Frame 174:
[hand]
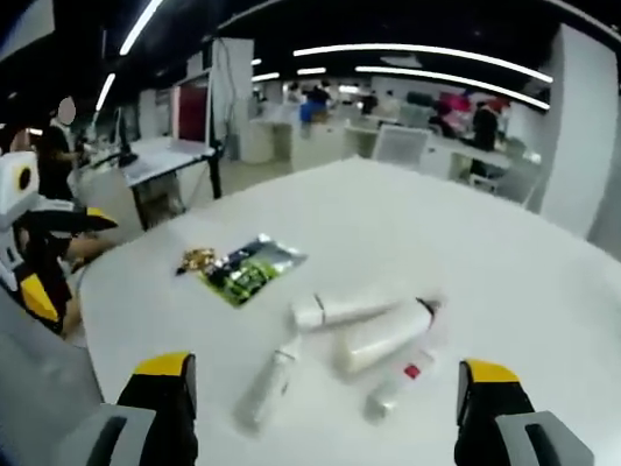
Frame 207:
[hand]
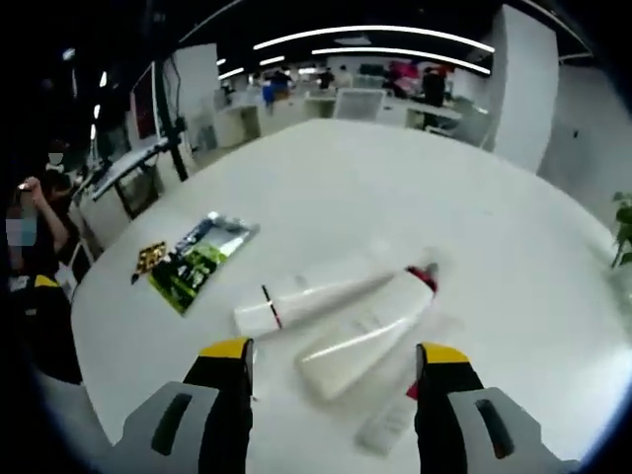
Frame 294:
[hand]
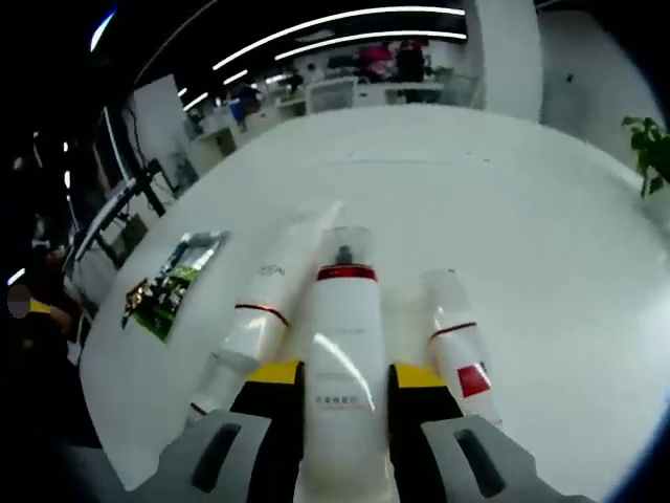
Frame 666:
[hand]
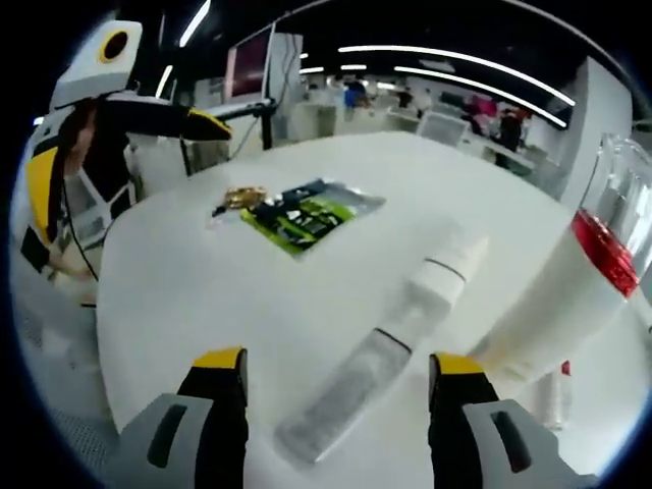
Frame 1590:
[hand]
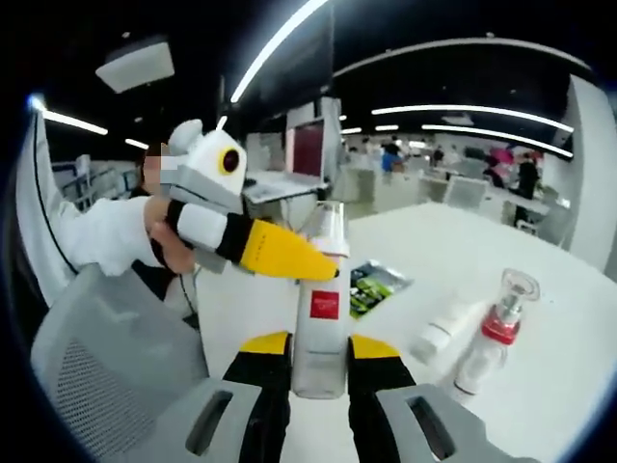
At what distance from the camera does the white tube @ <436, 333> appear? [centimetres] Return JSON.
{"result_cm": 22.3}

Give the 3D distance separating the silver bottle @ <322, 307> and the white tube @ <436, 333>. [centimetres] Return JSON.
{"result_cm": 21.1}

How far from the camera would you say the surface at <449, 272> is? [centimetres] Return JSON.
{"result_cm": 40.0}

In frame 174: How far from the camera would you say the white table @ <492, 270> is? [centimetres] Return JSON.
{"result_cm": 38.4}

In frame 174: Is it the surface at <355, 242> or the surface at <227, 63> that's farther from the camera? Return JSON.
{"result": "surface at <227, 63>"}

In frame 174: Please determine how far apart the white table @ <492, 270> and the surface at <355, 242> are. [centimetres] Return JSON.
{"result_cm": 28.4}

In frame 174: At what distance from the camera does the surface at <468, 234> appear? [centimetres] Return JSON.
{"result_cm": 50.6}

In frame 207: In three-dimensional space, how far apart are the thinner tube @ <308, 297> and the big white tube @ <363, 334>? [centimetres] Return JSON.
{"result_cm": 5.7}

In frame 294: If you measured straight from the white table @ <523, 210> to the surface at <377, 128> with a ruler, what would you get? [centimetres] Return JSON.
{"result_cm": 39.2}

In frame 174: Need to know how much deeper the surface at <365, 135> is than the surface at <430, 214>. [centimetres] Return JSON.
{"result_cm": 186.6}

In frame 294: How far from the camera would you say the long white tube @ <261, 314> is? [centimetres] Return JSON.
{"result_cm": 13.1}

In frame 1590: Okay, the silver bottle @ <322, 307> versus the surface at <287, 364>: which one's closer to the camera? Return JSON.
{"result": "surface at <287, 364>"}

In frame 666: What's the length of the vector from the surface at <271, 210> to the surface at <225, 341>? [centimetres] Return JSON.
{"result_cm": 17.2}

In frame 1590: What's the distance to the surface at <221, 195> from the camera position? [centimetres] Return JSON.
{"result_cm": 16.5}

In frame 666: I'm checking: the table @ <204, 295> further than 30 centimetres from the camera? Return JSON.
{"result": false}

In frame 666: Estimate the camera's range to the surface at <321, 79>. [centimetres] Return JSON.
{"result_cm": 347.6}

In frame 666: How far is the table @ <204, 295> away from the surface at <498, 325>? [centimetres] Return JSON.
{"result_cm": 21.1}

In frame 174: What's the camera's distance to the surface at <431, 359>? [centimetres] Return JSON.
{"result_cm": 21.4}

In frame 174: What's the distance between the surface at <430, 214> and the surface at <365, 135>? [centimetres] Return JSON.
{"result_cm": 213.2}

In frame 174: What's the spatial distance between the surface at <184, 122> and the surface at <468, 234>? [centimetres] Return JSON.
{"result_cm": 88.5}

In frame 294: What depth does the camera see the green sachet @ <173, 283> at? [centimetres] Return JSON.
{"result_cm": 21.3}

